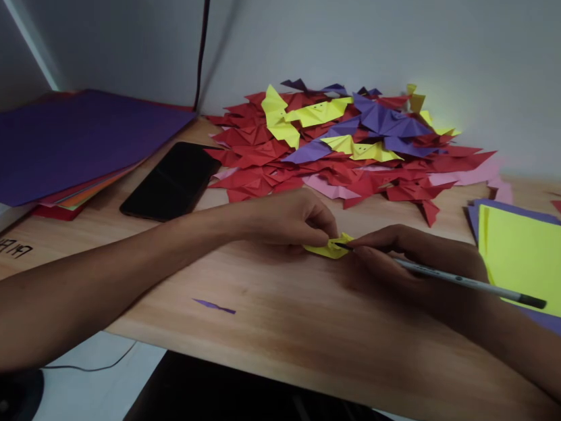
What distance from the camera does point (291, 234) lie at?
6.87 inches

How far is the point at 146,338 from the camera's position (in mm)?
161

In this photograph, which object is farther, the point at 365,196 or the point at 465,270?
the point at 365,196

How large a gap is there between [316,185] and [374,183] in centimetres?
7.4

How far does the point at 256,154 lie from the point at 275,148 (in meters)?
0.030

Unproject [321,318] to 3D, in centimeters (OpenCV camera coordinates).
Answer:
(3.7, 13.1, 19.1)

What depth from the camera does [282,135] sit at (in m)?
0.282

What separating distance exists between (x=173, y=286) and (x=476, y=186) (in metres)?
0.429

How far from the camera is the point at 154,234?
0.146 m

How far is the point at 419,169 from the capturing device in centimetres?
31.1

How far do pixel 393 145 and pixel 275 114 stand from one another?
15.5 centimetres

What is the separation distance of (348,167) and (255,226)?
0.638ft

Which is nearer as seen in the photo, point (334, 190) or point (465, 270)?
point (465, 270)

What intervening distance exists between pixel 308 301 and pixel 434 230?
19.3 centimetres

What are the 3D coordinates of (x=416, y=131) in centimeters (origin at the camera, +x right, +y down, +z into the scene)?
(16.0, -12.4, 28.0)

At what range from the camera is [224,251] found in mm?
219

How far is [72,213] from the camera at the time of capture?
22.1cm

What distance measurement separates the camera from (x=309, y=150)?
0.905 feet

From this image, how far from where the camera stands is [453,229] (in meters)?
0.279

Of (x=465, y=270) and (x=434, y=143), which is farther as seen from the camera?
(x=434, y=143)

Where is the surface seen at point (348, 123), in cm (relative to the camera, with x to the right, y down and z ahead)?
(7.9, -13.5, 27.3)
